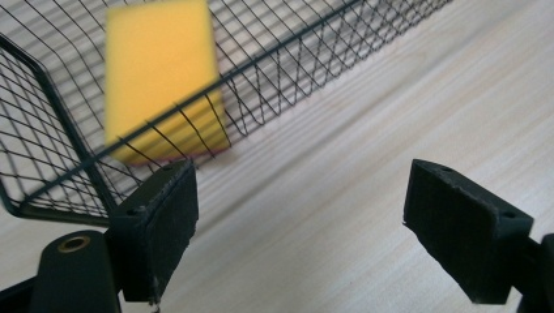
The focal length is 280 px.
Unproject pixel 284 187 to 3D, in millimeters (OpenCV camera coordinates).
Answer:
(5, 20, 189)

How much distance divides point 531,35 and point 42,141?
37.3cm

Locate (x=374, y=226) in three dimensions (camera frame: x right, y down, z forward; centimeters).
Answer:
(6.2, 4.4, 18.1)

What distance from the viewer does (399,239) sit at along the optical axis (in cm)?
17.8

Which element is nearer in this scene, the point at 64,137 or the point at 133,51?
the point at 133,51

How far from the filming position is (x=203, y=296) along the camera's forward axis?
0.171 meters

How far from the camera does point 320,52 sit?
0.217m

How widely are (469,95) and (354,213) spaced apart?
0.123 m

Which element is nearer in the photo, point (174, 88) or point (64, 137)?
point (174, 88)

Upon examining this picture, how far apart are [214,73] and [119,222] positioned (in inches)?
5.24

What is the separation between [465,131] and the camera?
19.7 cm

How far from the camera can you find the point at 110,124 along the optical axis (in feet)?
0.540

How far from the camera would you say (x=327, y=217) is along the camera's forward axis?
0.600 feet

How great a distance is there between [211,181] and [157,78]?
0.073m

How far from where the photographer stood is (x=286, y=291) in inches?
6.74

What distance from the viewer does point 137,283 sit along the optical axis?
64mm

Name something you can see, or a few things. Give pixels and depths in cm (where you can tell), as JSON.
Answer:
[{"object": "basket", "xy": [58, 176]}, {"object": "sponge", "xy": [161, 67], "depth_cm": 17.6}]
